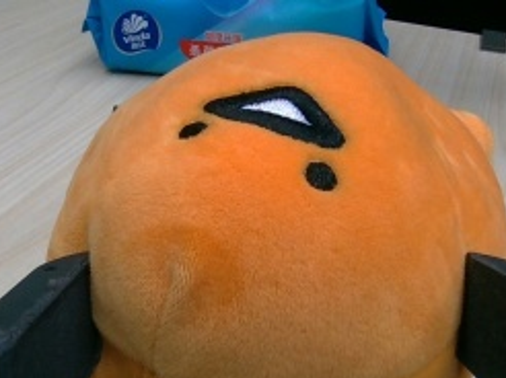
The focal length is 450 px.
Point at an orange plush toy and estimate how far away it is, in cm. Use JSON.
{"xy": [282, 206], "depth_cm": 7.0}
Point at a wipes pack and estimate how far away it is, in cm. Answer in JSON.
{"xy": [153, 33], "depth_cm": 30.5}
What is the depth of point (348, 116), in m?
0.078
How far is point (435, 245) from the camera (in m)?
0.077
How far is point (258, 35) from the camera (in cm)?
29.3
